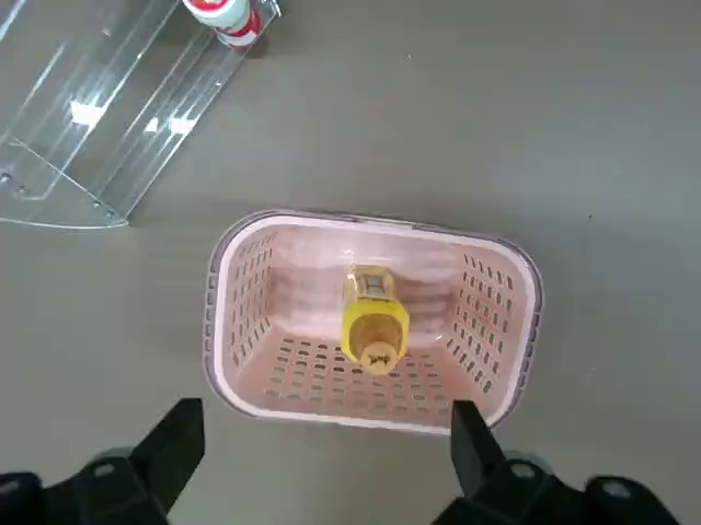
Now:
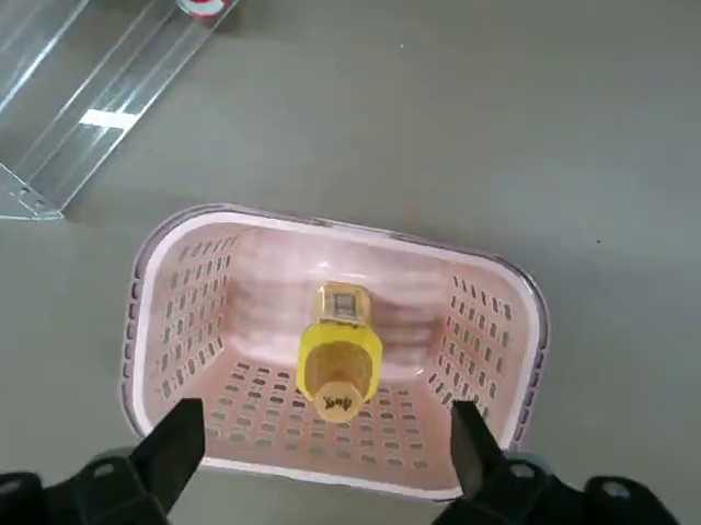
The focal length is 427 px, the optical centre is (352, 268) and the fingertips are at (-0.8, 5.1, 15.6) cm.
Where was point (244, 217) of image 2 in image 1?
[292, 218]
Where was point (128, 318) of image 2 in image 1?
[207, 304]
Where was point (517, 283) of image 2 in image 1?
[516, 259]
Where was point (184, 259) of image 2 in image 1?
[243, 256]
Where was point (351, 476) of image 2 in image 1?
[387, 421]
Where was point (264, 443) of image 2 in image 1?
[315, 399]
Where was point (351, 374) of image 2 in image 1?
[387, 337]
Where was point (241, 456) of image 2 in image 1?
[298, 409]
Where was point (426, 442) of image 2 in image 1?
[447, 393]
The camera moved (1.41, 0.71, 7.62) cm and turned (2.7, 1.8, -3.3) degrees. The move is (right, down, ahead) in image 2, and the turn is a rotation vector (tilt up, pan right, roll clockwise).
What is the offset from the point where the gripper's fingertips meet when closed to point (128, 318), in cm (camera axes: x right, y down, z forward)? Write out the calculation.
Same point in image 1: (207, 304)
Lens distortion: small
Without the rotation = (207, 304) rotated by (-2.7, -1.8, 3.3) degrees = (189, 316)
Disparity in x = 189 − 128 = 61 px
Pixels from centre = 189 − 352 = -163 px
Depth = (focal length × move right − pixels from centre × move ahead) / disparity = (427 × 1.41 − (-163) × 7.62) / 61 = (602.07 − (-1242.06)) / 61 = 1844.13 / 61 = 30.2 cm
Right of the camera ≈ -16.0 cm
Down from the camera ≈ 3.6 cm
Offset = (right, down, depth) − fingertips = (-16.0, 3.6, 30.2) − (-0.8, 5.1, 15.6) = (-15.2, -1.5, 14.6) cm
Between the fingers? no
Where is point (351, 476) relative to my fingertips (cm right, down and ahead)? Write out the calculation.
Same point in image 1: (387, 421)
Lens distortion: small
Without the rotation = (387, 421) rotated by (-2.7, -1.8, 3.3) degrees = (364, 445)
Disparity in y = 445 − 476 = -31 px
Pixels from centre = 445 − 268 = 177 px
Depth = (focal length × move down − pixels from centre × move ahead) / disparity = (427 × 0.71 − 177 × 7.62) / (-31) = (303.17 − 1348.74) / (-31) = -1045.57 / (-31) = 33.7 cm
Right of the camera ≈ -0.1 cm
Down from the camera ≈ 16.6 cm
Offset = (right, down, depth) − fingertips = (-0.1, 16.6, 33.7) − (-0.8, 5.1, 15.6) = (0.7, 11.5, 18.1) cm
Between the fingers? no
